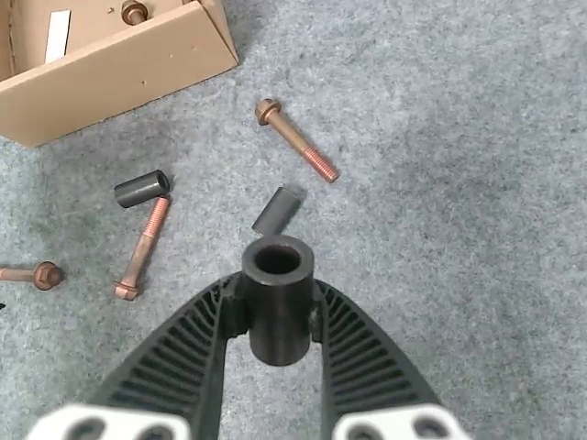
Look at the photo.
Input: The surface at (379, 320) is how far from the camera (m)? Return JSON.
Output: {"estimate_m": 0.259}
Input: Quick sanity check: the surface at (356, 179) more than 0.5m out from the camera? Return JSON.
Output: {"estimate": false}
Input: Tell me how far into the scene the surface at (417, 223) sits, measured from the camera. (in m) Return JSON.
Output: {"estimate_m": 0.267}
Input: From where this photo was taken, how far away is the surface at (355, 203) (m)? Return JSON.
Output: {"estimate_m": 0.277}
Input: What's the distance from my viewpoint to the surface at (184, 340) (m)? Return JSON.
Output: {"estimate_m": 0.100}
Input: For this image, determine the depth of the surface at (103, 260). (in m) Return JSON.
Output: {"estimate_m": 0.304}
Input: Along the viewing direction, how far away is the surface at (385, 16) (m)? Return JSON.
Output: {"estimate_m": 0.300}
